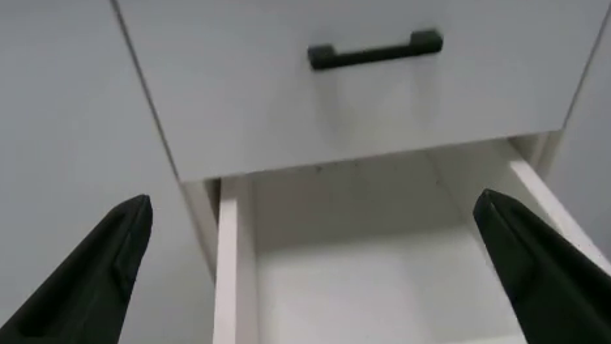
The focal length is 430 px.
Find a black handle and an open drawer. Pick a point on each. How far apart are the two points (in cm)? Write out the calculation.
Black handle: at (374, 51), depth ≈ 33.0 cm
Open drawer: at (353, 281), depth ≈ 53.3 cm
Gap in the image plane ≈ 20.2 cm
Depth gap = 53.3 − 33.0 = 20.3 cm
Straight-line distance = √(gap in the image plane² + depth gap²) = √(20.2² + 20.3²) = 28.6 cm
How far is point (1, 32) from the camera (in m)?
0.320
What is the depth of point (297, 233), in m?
0.598
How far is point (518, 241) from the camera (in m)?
0.110
